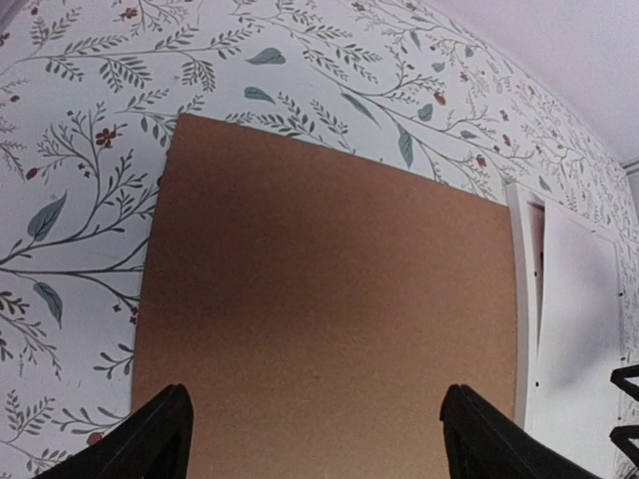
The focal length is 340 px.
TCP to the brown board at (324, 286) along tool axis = 4.3in
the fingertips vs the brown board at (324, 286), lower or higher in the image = lower
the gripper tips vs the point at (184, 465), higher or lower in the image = higher
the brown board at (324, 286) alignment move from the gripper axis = 0.2in right, then 1.2in down
